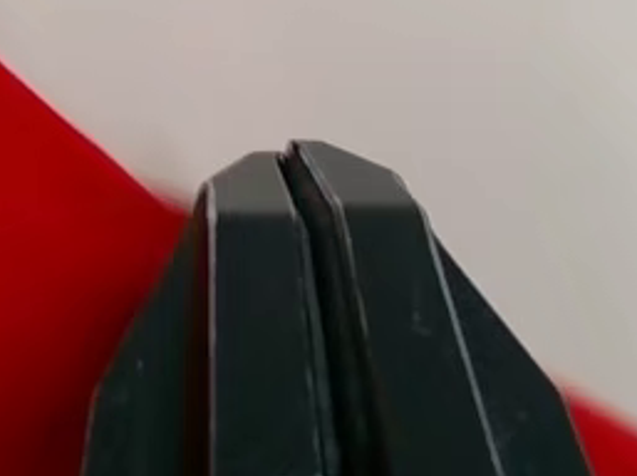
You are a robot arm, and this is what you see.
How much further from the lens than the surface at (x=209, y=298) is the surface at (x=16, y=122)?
approx. 32 mm
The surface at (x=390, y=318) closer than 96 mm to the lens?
yep
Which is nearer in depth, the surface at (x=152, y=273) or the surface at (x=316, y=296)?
the surface at (x=316, y=296)
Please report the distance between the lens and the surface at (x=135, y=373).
approx. 65 mm
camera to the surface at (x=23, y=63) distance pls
approx. 108 mm
